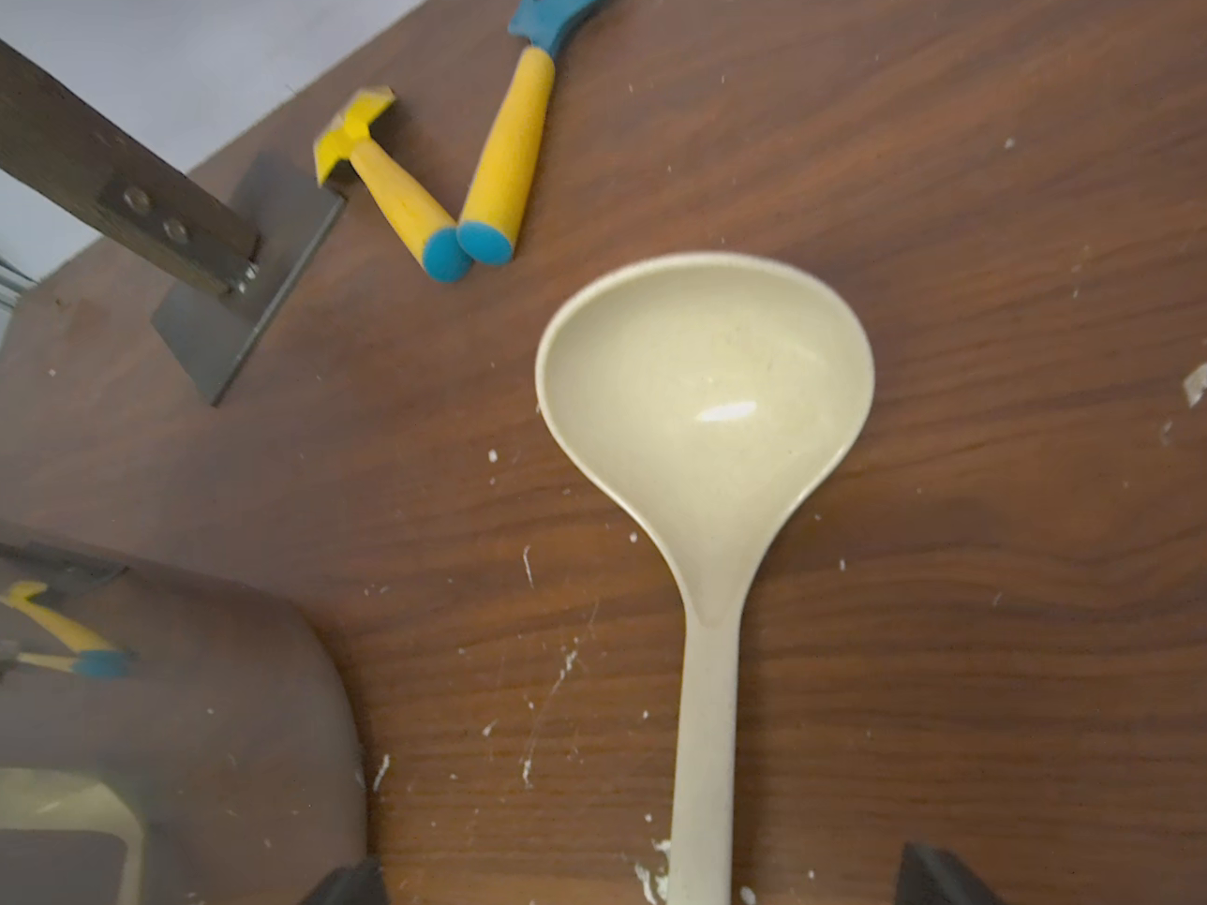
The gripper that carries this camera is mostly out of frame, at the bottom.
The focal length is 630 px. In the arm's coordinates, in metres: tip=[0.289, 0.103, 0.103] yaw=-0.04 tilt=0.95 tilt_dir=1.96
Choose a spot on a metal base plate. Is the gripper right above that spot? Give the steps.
Metal base plate: at (213, 328)
Going straight down, the gripper lands at: (782, 855)
Error right in the picture ≈ -0.345 m
Error up in the picture ≈ 0.279 m
Picture right, in the arm's axes = (cos(yaw), sin(yaw)) = (cos(-0.04), sin(-0.04)) = (0.999, -0.040)
Picture up, in the arm's axes = (-sin(yaw), cos(yaw)) = (0.040, 0.999)
Move = error right × picture right + error up × picture up = -0.345 × (0.999, -0.040) + 0.279 × (0.040, 0.999) = (-0.333, 0.293) m
New position = tip + move = (0.289, 0.103) + (-0.333, 0.293) = (-0.044, 0.396) m
Length of the move = √((-0.333)² + 0.293²) = 0.444 m
Lined up (within 0.02 m)? 0.444 ≥ 0.02, so no
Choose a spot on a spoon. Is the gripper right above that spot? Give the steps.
Spoon: at (707, 359)
Going straight down, the gripper lands at: (782, 855)
Error right in the picture ≈ 0.000 m
Error up in the picture ≈ 0.123 m
Picture right, in the arm's axes = (cos(yaw), sin(yaw)) = (cos(-0.04), sin(-0.04)) = (0.999, -0.040)
Picture up, in the arm's axes = (-sin(yaw), cos(yaw)) = (0.040, 0.999)
Move = error right × picture right + error up × picture up = 0.000 × (0.999, -0.040) + 0.123 × (0.040, 0.999) = (0.005, 0.123) m
New position = tip + move = (0.289, 0.103) + (0.005, 0.123) = (0.294, 0.226) m
Length of the move = √(0.005² + 0.123²) = 0.123 m
Lined up (within 0.02 m)? 0.123 ≥ 0.02, so no
